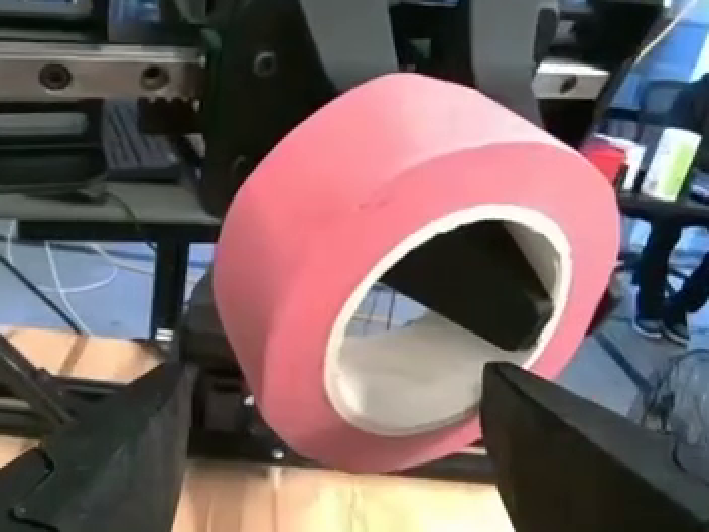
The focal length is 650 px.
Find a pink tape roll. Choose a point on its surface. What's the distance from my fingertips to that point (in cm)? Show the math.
Where the fingertips would meet: at (346, 383), depth ≈ 10.9 cm
Pink tape roll: at (415, 160), depth ≈ 8.0 cm
Ahead = object depth − fingertip depth = 8.0 − 10.9 = -2.9 cm
Right of the fingertips ≈ 0.6 cm
Down from the fingertips ≈ -3.2 cm
Straight-line distance = √(ahead² + right² + down²) = √((-2.9)² + 0.6² + (-3.2)²) = 4.4 cm
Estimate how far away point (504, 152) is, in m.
0.084
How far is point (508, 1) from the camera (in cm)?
14.5
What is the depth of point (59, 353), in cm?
71.3
